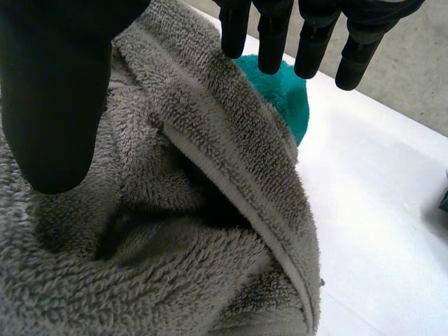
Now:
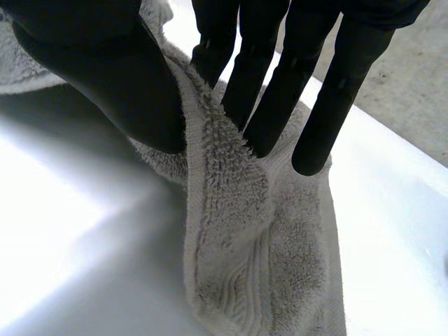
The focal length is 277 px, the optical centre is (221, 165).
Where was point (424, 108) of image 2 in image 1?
[398, 72]
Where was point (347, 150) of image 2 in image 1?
[327, 122]
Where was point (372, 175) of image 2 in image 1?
[352, 142]
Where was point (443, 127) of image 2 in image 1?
[418, 88]
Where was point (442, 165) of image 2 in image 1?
[421, 124]
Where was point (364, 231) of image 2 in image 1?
[345, 193]
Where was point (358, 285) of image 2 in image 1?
[341, 239]
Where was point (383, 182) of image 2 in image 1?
[362, 147]
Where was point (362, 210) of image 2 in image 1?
[343, 175]
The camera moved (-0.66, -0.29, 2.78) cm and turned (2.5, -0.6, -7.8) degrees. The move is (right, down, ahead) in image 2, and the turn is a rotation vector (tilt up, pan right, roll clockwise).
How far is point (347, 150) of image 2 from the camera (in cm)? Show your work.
Match in image 1: (327, 122)
Lens distortion: small
With the camera's turn undone = (327, 122) rotated by (-2.5, 0.6, 7.8) degrees = (334, 149)
Disparity in x = 334 - 347 = -13 px
Pixels from centre = 334 - 221 = 113 px
Depth = (focal length * move right - pixels from centre * move ahead) / disparity = (277 * (-0.66) - 113 * 2.78) / (-13) = (-182.82 - 314.14) / (-13) = -496.96 / (-13) = 38.2 cm
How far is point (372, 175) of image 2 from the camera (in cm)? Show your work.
Match in image 1: (352, 142)
Lens distortion: small
With the camera's turn undone = (352, 142) rotated by (-2.5, 0.6, 7.8) degrees = (356, 172)
Disparity in x = 356 - 372 = -16 px
Pixels from centre = 356 - 221 = 135 px
Depth = (focal length * move right - pixels from centre * move ahead) / disparity = (277 * (-0.66) - 135 * 2.78) / (-16) = (-182.82 - 375.3) / (-16) = -558.12 / (-16) = 34.9 cm
